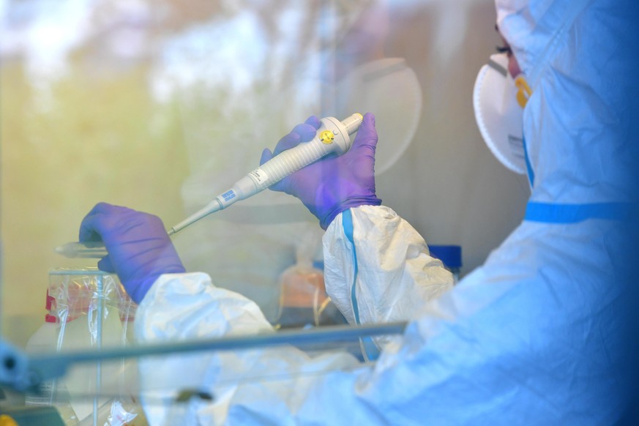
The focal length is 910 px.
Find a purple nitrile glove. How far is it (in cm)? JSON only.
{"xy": [331, 172], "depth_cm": 107.3}
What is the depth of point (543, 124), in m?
0.83
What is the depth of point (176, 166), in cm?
99.6
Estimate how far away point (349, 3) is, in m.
1.30
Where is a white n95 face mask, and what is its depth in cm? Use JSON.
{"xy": [502, 112], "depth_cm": 96.9}
